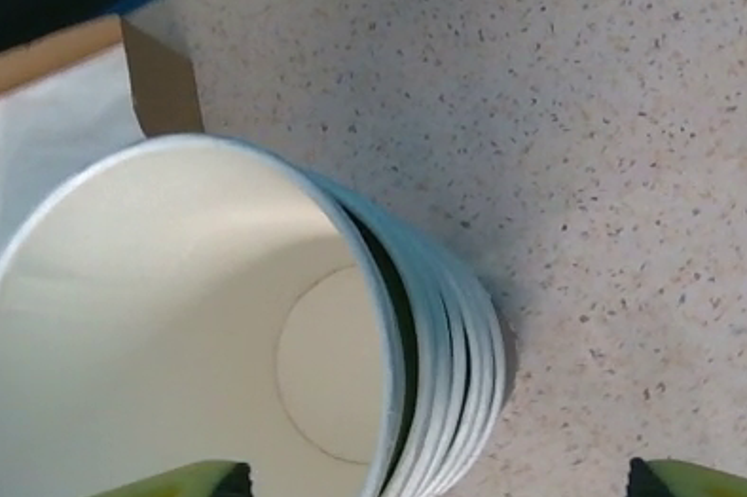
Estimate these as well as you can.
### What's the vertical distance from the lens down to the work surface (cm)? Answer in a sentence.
It's 32.4 cm up.

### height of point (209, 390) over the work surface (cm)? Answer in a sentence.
It's 14.4 cm up.

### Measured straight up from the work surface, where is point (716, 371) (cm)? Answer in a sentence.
Its height is 0.0 cm.

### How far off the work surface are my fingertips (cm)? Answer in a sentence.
The tips are 23.0 cm up.

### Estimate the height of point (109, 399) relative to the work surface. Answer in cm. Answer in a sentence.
Its height is 17.9 cm.

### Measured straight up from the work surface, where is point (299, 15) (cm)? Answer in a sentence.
It's 0.0 cm up.

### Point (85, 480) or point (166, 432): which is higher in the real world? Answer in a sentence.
It's point (85, 480).

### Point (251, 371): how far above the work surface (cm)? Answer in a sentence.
It's 12.1 cm up.

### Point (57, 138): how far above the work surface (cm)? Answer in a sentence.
Its height is 4.4 cm.

